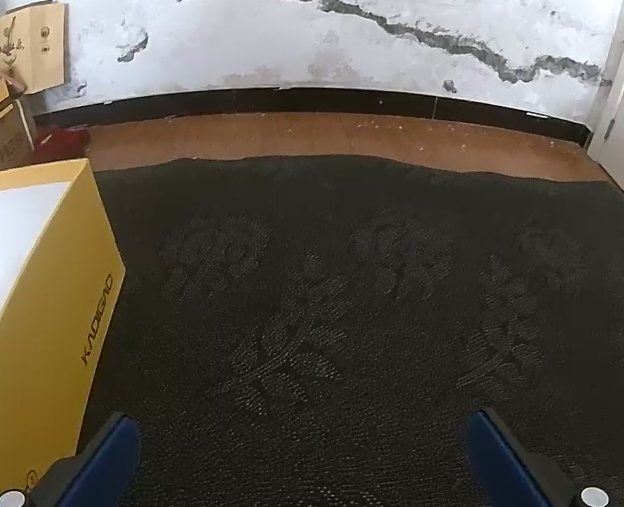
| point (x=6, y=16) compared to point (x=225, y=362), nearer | Point (x=225, y=362) |
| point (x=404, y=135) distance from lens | 1443 mm |
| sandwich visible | No |
